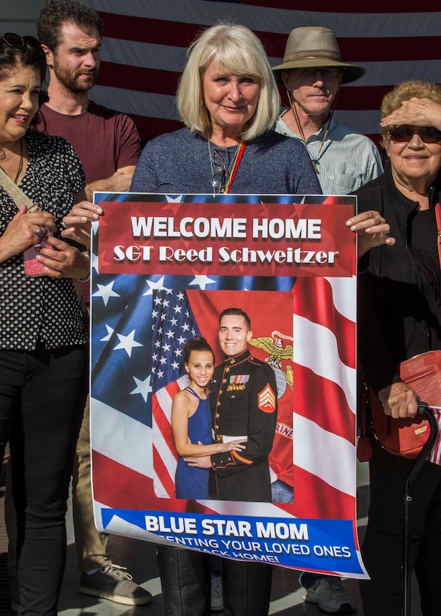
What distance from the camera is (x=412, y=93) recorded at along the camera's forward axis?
2.97 meters

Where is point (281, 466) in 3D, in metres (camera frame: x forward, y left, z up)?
(2.62, -0.17, -0.45)

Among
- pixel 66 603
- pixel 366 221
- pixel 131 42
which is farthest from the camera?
pixel 131 42

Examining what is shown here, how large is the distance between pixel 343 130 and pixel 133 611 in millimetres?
2310

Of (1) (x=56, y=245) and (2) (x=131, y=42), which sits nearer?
(1) (x=56, y=245)

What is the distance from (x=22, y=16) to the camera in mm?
7055

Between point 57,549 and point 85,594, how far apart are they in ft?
3.17

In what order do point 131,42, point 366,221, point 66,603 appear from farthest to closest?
point 131,42
point 66,603
point 366,221

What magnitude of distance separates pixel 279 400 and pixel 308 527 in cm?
38

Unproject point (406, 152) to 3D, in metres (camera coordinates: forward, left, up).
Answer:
(2.92, -0.59, 0.50)

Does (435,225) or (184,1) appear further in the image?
(184,1)

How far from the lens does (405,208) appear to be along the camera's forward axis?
292 cm

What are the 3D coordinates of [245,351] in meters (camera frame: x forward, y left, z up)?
(2.59, -0.07, -0.12)

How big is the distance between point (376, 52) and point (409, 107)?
193 inches

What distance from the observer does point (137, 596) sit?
12.4 feet

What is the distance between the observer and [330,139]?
4.17m

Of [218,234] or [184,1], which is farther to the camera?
[184,1]

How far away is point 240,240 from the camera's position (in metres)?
2.60

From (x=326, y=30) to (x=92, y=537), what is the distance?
8.70 feet

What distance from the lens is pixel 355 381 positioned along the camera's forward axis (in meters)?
2.60

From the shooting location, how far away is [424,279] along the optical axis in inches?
114

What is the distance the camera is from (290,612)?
3.71m

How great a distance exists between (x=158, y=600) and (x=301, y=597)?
1.97ft
